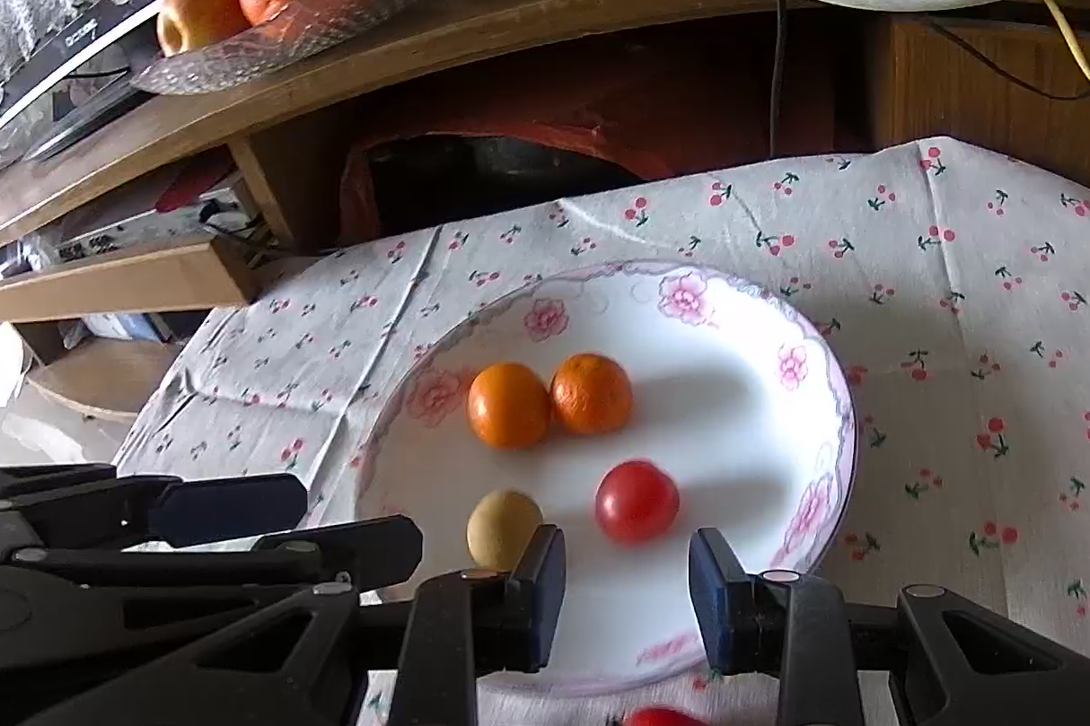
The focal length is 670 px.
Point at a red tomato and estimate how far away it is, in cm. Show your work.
Location: (637, 500)
Edge pixels: (610, 541), (660, 468)
Apparent span = √((660 − 610)² + (541 − 468)²) = 88 px
Real span ≈ 3.0 cm
Distance from the camera = focal length × real span ÷ apparent span = 670 × 3.0 ÷ 88 = 22.8 cm
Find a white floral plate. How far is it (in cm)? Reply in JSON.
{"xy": [709, 412], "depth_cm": 25.8}
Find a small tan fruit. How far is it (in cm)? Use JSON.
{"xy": [501, 529], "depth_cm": 22.2}
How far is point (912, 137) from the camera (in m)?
0.31
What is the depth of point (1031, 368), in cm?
23.9
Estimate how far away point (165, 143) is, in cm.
33.7
